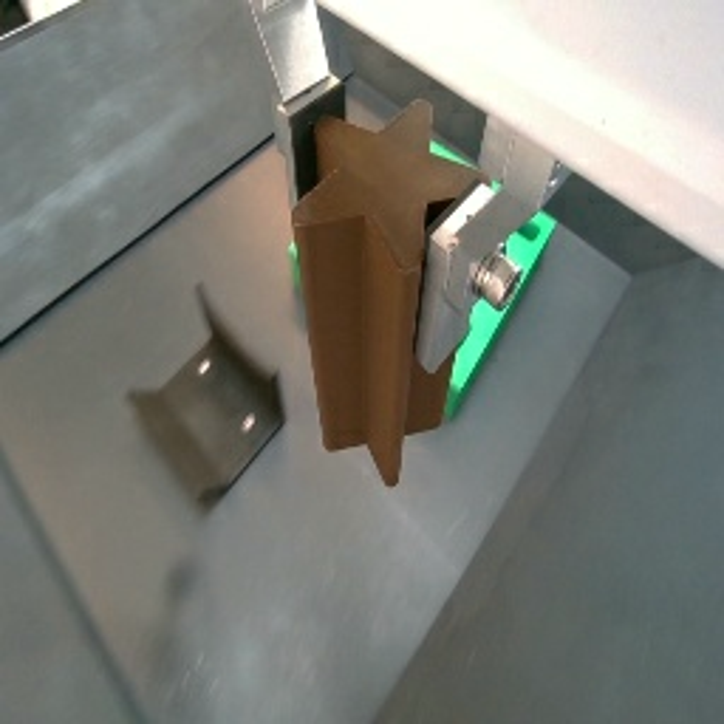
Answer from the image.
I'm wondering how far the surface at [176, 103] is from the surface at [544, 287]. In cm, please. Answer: Roughly 52.4 centimeters
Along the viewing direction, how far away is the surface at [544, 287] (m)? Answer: Roughly 0.560 meters
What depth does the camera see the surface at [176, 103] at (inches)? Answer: Roughly 23.6 inches
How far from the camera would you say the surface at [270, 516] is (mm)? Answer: Roughly 433 millimeters
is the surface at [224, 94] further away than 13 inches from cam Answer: Yep
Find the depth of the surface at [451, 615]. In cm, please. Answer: Roughly 38.2 centimeters
